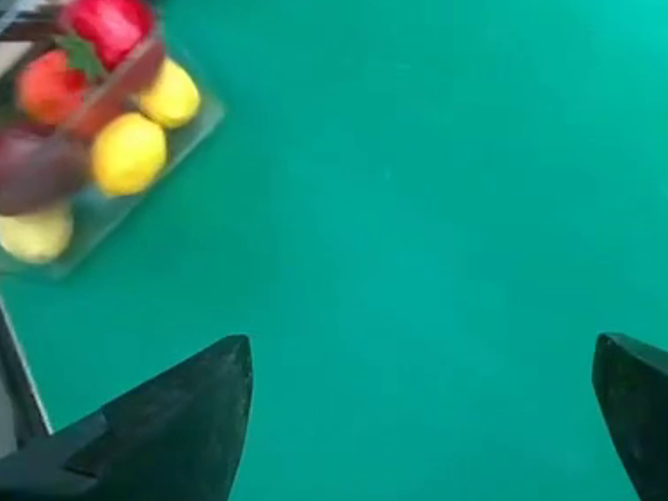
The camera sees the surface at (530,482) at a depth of 29.2 centimetres.
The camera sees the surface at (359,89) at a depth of 43.4 centimetres.
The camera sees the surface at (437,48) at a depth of 41.7 centimetres.
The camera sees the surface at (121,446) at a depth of 6.6 centimetres.
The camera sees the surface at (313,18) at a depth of 48.2 centimetres.
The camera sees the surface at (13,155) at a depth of 42.1 centimetres.
